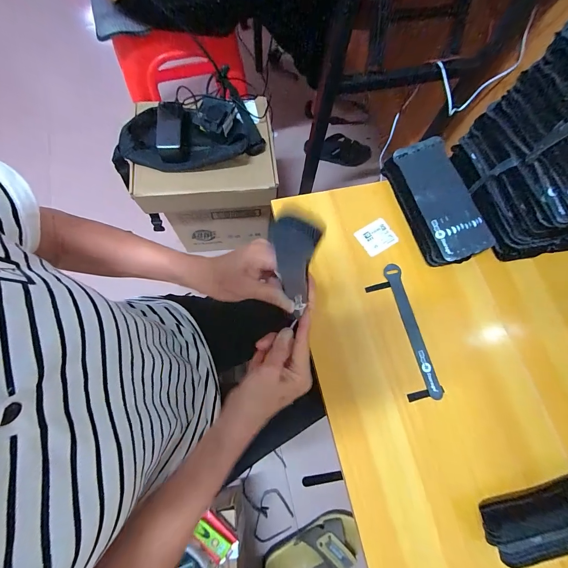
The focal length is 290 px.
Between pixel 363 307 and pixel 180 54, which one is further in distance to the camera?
pixel 180 54

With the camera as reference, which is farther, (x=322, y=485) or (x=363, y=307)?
(x=322, y=485)

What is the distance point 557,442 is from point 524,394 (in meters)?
0.067

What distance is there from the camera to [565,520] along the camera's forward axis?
323mm

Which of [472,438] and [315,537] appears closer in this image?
[472,438]

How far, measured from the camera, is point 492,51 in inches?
25.29

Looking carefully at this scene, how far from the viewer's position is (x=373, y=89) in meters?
0.982

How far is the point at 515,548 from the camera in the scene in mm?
317

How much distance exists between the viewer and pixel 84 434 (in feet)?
0.636

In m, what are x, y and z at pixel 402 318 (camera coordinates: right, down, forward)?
(0.179, 0.052, 0.430)

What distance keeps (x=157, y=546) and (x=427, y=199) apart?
0.540 metres

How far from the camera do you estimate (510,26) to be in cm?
59.4

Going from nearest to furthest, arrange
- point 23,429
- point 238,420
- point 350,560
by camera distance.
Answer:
point 23,429
point 238,420
point 350,560

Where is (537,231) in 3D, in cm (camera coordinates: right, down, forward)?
(34.9, -7.2, 39.4)

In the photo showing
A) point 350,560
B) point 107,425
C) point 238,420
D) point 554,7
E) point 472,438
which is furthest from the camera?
point 350,560

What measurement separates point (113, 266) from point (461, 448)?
497 millimetres

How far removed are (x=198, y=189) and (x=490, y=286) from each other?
1.970ft

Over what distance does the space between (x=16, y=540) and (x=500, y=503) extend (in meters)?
0.472

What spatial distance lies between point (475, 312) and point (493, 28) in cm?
62.1

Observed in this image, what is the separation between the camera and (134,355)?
27.3 cm

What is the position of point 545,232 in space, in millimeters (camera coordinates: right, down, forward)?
(355, -70, 389)

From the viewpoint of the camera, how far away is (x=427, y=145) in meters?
0.480

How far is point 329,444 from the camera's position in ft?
2.650
